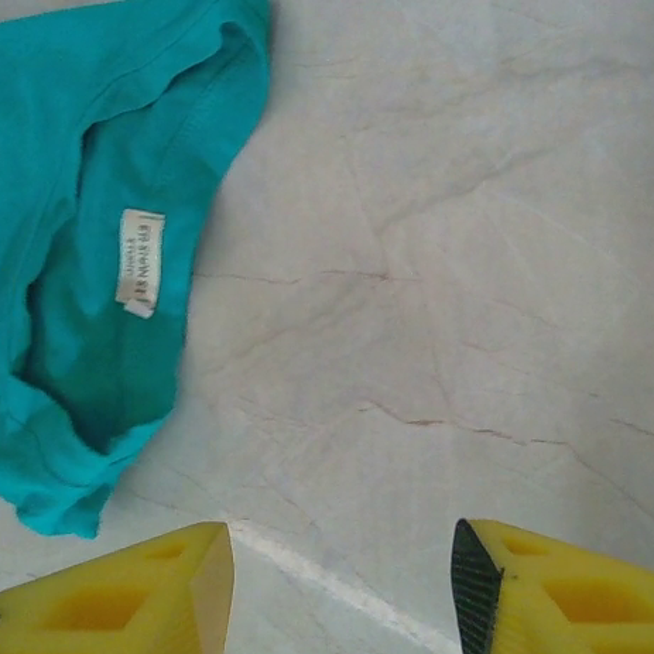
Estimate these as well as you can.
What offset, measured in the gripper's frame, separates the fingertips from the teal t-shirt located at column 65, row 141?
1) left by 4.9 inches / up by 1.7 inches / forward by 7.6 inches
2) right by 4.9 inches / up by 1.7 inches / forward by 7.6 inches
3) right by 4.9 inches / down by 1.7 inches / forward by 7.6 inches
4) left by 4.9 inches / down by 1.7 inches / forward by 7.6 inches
1)

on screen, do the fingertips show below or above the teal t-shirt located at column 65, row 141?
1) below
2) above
1)

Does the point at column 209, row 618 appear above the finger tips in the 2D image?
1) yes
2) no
2)

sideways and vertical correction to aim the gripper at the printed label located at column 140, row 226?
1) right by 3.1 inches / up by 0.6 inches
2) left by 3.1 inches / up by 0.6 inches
2)

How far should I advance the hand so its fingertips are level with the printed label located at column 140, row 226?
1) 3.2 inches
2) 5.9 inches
2)

